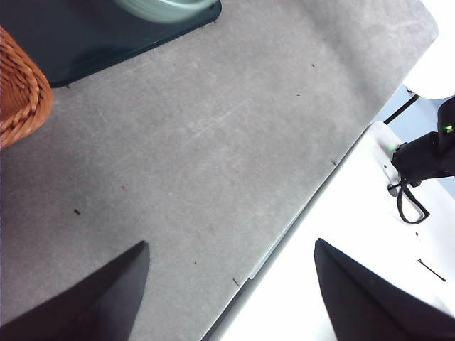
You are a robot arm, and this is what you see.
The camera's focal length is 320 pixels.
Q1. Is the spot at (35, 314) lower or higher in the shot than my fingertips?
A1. lower

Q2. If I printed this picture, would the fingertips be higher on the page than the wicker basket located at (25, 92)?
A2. no

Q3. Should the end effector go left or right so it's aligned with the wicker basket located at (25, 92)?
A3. left

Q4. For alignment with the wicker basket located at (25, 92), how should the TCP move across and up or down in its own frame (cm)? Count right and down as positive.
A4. [-14.9, -4.2]

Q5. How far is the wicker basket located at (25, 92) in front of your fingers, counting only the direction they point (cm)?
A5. 13.2

